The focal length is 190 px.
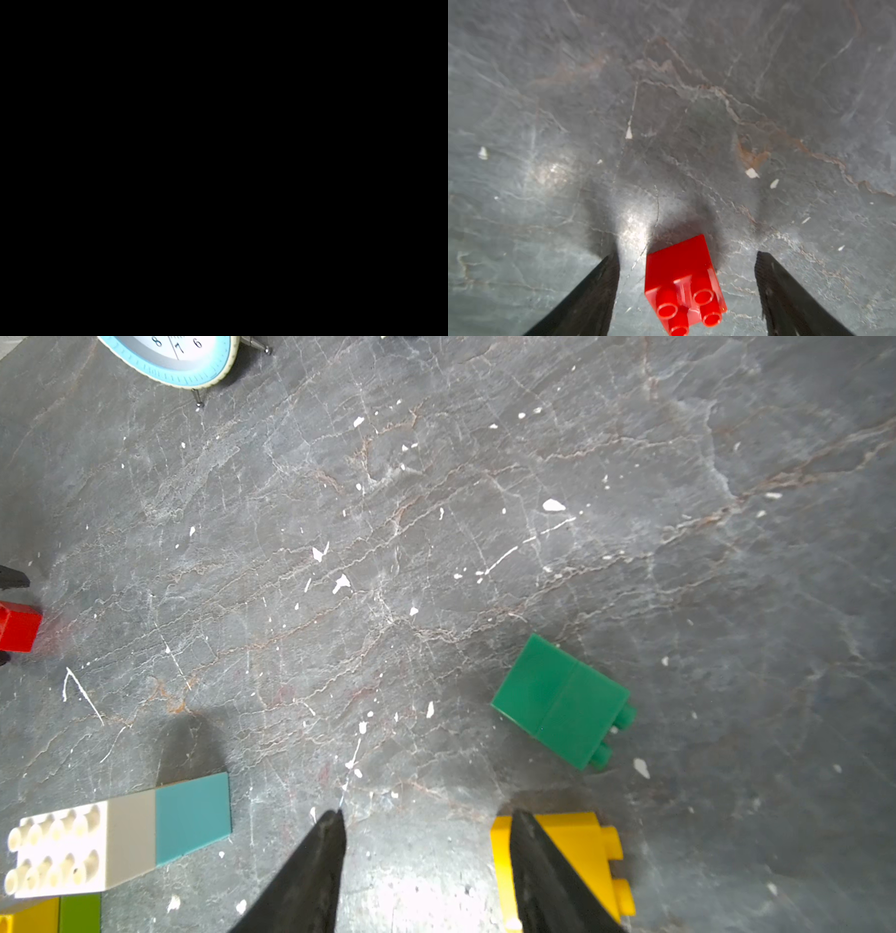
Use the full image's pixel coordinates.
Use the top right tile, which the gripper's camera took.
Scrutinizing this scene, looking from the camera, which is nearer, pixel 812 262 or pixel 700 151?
pixel 700 151

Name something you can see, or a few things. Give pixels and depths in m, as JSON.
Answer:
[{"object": "red brick", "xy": [680, 279], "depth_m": 0.082}]

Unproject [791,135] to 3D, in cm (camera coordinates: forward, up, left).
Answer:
(8.1, 1.4, -5.5)

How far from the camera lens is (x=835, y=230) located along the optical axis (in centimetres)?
10.6

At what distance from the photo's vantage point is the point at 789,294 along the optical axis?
66 millimetres

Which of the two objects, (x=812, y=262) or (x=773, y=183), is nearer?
(x=773, y=183)

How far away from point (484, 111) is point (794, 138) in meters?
0.122

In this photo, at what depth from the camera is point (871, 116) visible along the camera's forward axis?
0.080 metres

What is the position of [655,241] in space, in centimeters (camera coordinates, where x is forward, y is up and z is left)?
(9.8, -3.5, 0.8)

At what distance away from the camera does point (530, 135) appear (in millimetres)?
75

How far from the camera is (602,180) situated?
83 mm

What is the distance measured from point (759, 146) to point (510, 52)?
0.317 ft

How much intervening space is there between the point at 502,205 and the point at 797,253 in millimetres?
151

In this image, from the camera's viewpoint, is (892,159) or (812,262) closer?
(892,159)

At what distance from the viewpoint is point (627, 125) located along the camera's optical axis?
0.075 metres

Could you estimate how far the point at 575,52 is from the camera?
6.5 centimetres

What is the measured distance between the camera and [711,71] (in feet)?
0.227

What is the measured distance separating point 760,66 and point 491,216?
0.123m
